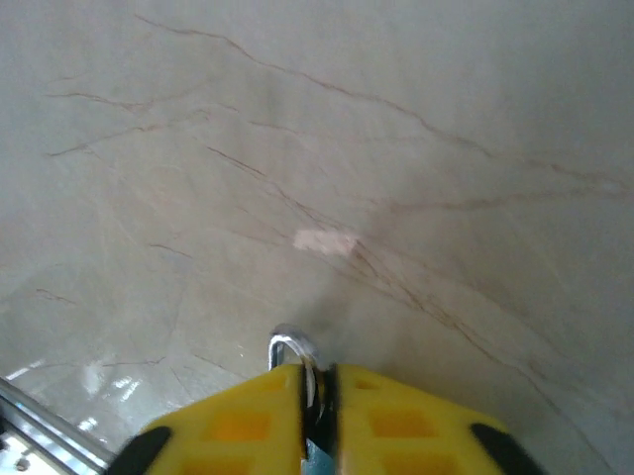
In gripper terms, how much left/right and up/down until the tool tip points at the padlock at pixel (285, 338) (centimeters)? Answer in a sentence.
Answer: In the plane perpendicular to the gripper's axis, the tool must move to align with the padlock at pixel (285, 338) by 0.8 centimeters to the left and 0.6 centimeters up.
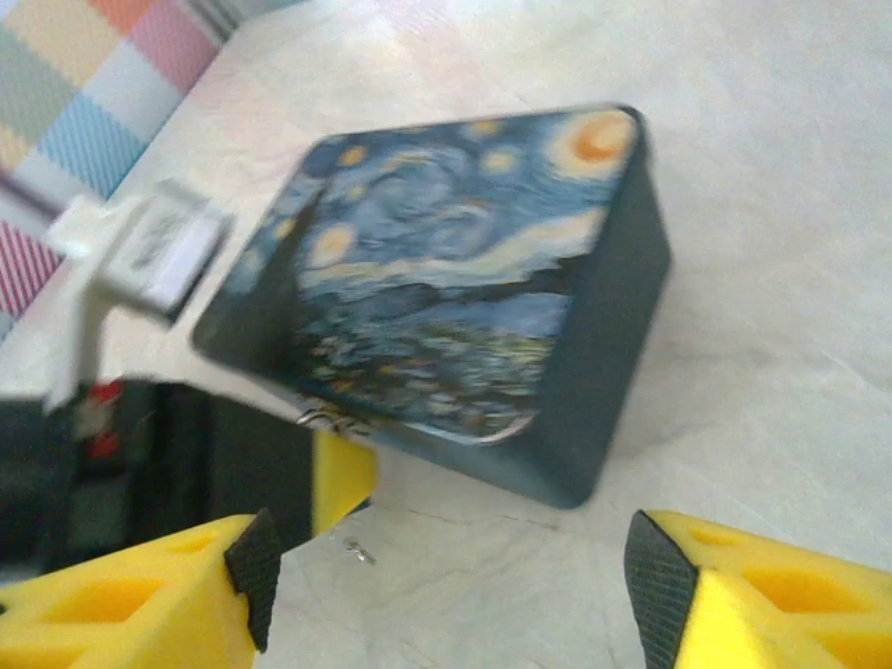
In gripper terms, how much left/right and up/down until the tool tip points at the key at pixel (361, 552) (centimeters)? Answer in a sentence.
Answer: In the plane perpendicular to the gripper's axis, the tool must move to align with the key at pixel (361, 552) by 3.6 centimeters to the left and 12.0 centimeters down.
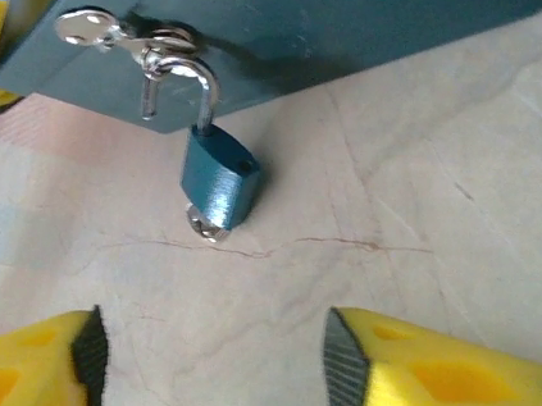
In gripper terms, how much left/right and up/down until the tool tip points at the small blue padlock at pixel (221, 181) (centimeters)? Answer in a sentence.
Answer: In the plane perpendicular to the gripper's axis, the tool must move to align with the small blue padlock at pixel (221, 181) by 0.3 centimeters to the right and 0.0 centimeters up.
